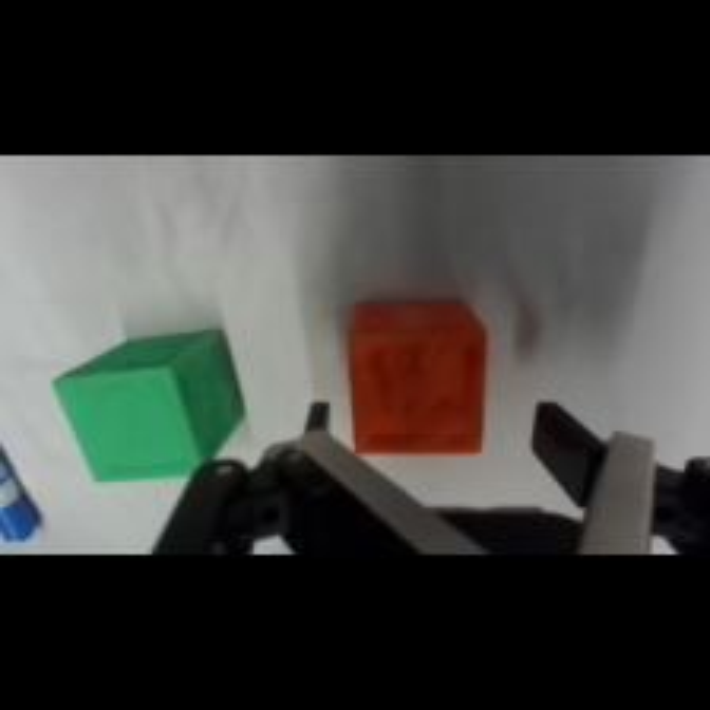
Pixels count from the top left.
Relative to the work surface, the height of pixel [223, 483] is 11 cm.
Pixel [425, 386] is 5 cm above the work surface.
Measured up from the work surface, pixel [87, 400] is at 5 cm.
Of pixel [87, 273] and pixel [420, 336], pixel [420, 336] is higher.
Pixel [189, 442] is 5 cm above the work surface.
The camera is 19 cm above the work surface.
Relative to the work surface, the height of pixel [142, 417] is 5 cm.
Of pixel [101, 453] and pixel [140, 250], pixel [140, 250] is lower.
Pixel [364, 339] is 5 cm above the work surface.
